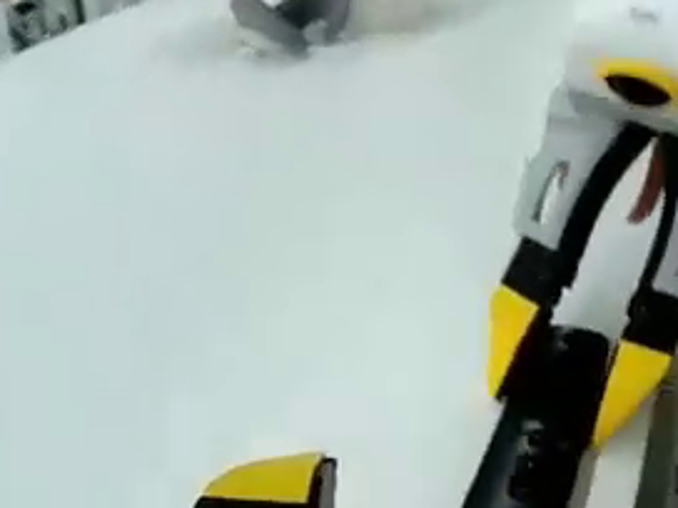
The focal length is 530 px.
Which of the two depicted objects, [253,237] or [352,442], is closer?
[352,442]

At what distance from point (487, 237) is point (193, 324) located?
181mm

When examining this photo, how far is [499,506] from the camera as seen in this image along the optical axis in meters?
0.170

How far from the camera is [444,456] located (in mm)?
205

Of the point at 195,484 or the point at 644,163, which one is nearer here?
the point at 195,484

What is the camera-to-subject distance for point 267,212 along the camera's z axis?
1.172 ft

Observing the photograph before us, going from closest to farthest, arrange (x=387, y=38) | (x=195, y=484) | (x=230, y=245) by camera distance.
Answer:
(x=195, y=484), (x=230, y=245), (x=387, y=38)

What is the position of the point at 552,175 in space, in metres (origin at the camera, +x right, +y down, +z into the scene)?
(0.084, -0.031, 0.196)

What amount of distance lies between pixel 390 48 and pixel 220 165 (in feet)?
1.058

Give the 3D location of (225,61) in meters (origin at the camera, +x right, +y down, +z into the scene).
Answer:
(-0.159, -0.238, 0.643)

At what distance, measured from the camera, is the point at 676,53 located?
0.365 ft

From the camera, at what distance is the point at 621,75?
0.422 feet

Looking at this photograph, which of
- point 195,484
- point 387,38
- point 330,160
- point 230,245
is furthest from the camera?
point 387,38

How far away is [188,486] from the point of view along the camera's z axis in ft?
0.680

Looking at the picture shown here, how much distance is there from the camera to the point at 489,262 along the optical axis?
11.56 inches

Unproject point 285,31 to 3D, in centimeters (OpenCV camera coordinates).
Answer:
(-7.7, -25.7, 58.9)

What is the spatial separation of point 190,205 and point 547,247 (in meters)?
0.264

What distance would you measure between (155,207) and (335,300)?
0.173m

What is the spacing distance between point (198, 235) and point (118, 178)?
13.1 cm

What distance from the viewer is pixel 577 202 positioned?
0.191m

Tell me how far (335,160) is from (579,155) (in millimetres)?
241

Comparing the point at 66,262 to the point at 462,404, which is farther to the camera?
the point at 66,262

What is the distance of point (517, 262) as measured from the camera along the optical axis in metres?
0.206
